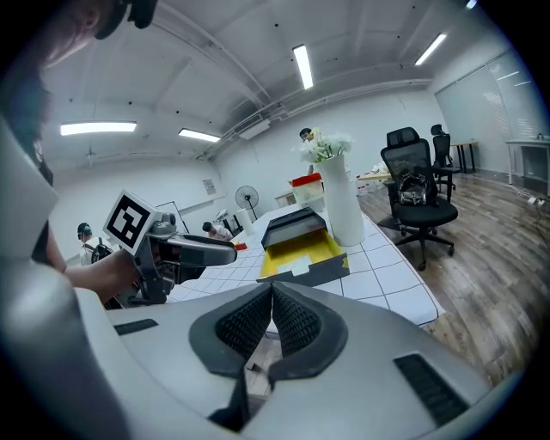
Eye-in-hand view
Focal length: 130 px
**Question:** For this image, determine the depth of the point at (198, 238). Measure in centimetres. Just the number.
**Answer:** 20.7

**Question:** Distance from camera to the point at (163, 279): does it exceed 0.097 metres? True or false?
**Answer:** true

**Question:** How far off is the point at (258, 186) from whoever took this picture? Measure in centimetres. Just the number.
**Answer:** 434.0

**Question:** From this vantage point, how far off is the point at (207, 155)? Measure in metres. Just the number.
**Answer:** 4.265

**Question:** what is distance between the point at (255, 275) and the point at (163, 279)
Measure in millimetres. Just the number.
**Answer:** 269

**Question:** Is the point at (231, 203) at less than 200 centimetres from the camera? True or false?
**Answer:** false

